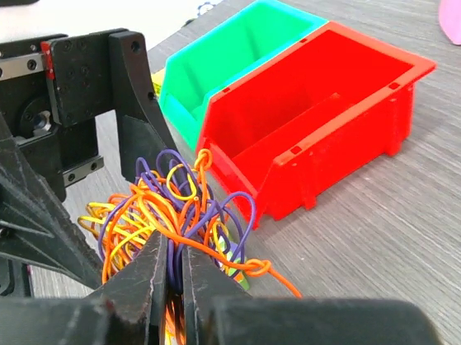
[request] Quick check: width of the red bin @ (310, 117)? In mm, please.
[reply] ~131 mm
[request] How far away does the red bin @ (310, 117) sit from the point where this was shot? In mm, please.
[reply] ~384 mm
[request] How far off is the green bin @ (269, 25) from whoever took this picture? In mm, please.
[reply] ~429 mm
[request] What's the distance between the red bin @ (310, 117) and the green bin @ (269, 25)? In mm, please.
[reply] ~134 mm
